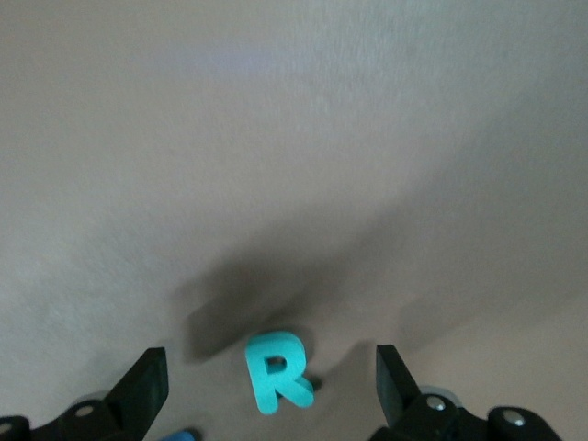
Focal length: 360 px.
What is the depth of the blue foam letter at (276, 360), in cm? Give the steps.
Physical size ≈ 3.0 cm
Opposite edges: (270, 332), (284, 396)
Size in the image = sqrt((284 - 270)^2 + (396 - 332)^2) = 66 px
Depth = focal length * physical size / size in the image = 360 * 3.0 / 66 = 16.4 cm
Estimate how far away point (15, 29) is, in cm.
14.2
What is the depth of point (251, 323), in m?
0.16
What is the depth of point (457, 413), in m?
0.10
